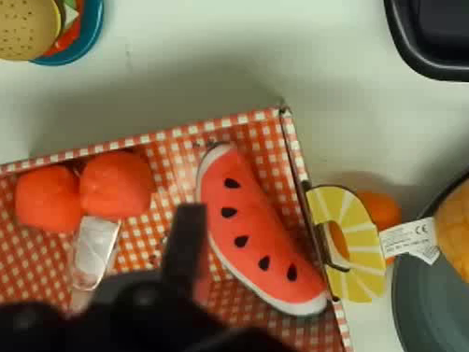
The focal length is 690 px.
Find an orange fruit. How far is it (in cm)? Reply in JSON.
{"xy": [47, 186], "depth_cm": 51.2}
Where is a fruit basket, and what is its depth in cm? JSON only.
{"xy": [5, 256], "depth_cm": 52.0}
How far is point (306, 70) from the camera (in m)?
0.49
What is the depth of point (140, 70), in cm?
51.3
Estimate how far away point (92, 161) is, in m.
0.51
